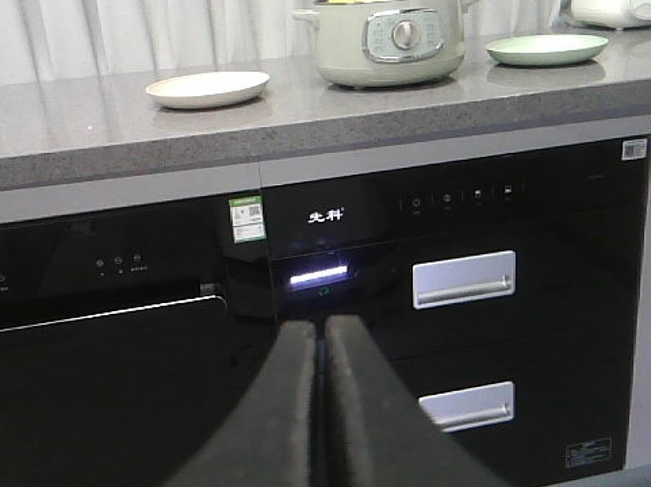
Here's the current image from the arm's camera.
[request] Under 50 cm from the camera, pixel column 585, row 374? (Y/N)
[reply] N
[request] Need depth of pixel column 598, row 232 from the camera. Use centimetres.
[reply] 105.6 cm
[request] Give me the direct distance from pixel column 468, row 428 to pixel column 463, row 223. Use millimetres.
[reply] 372 mm
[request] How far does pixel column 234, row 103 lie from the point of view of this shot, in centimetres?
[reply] 101.2 cm
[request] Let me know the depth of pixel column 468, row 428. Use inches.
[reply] 45.7 in
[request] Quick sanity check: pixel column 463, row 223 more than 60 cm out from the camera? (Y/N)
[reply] Y
